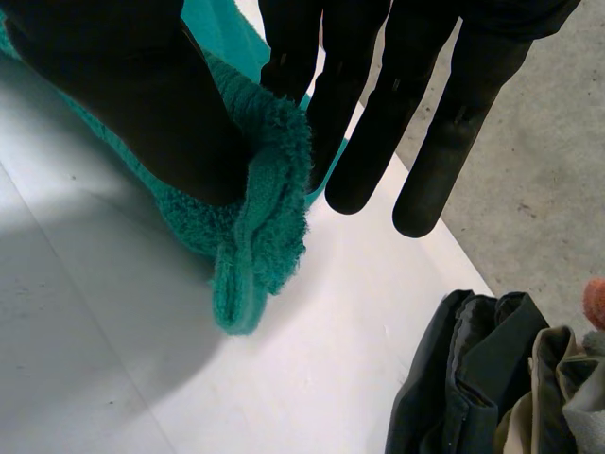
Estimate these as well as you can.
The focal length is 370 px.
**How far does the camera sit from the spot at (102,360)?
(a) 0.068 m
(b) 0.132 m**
b

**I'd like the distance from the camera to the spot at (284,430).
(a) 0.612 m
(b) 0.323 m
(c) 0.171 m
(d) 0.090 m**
c

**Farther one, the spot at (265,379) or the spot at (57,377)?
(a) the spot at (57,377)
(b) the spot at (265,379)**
b

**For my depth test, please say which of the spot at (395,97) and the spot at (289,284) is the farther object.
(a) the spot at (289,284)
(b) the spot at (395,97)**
a

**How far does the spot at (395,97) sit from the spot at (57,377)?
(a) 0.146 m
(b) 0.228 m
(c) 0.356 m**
a

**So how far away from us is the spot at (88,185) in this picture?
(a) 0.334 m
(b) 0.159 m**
b

